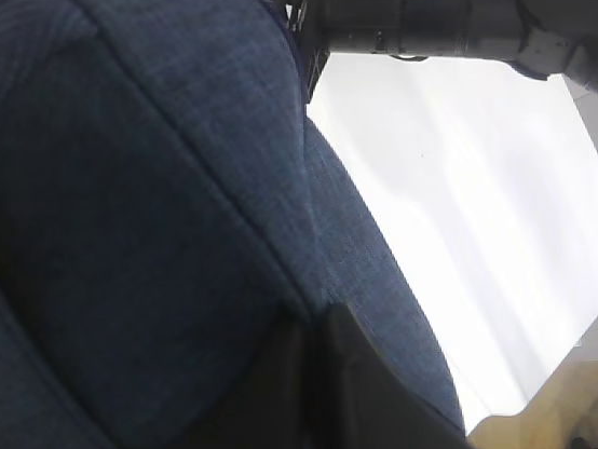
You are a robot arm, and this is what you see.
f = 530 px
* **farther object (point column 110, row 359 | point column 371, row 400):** point column 110, row 359
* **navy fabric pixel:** column 154, row 176
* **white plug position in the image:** white plug not found
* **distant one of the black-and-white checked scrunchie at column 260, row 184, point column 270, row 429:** black-and-white checked scrunchie not found
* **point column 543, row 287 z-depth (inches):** 21.5
